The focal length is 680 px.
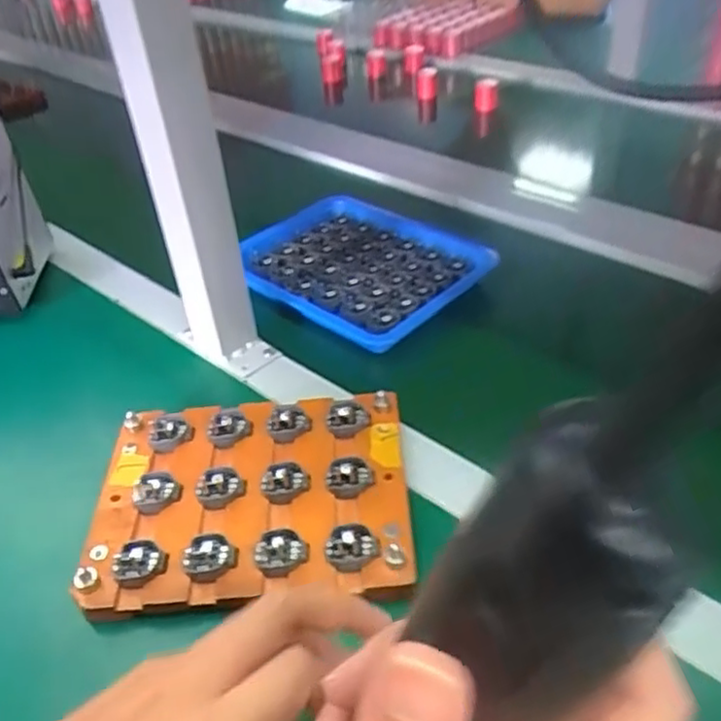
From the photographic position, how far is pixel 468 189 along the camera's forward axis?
88.7 cm

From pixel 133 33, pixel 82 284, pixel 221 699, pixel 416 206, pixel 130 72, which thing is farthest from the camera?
pixel 416 206

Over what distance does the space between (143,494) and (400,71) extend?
990 millimetres

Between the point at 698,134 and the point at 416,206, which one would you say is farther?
the point at 698,134

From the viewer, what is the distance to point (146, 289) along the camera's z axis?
0.655 m

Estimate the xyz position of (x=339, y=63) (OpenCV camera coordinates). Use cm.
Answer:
(-3.5, -49.2, 112.7)

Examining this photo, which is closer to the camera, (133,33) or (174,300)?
(133,33)

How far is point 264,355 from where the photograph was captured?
0.542 meters

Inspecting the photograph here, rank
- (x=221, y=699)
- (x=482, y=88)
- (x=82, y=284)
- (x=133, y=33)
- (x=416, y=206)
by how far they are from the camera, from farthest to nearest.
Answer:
(x=482, y=88) → (x=416, y=206) → (x=82, y=284) → (x=133, y=33) → (x=221, y=699)

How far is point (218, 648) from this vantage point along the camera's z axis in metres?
0.259

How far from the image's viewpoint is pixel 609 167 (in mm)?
1024

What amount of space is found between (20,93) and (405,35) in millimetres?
733

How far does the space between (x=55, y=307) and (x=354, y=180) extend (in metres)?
0.410

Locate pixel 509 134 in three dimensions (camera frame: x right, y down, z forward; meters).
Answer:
(0.244, -0.369, 1.109)

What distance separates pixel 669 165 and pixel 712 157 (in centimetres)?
5.6

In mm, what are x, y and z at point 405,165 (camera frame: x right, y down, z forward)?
(65, -278, 970)

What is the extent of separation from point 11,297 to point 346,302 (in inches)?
11.81

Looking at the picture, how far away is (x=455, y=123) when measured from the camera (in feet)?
4.294

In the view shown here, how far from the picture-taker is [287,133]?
1045 mm

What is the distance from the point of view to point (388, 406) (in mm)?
457

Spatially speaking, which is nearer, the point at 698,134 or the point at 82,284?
the point at 82,284

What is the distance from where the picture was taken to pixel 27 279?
23.96 inches

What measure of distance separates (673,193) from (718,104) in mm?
133
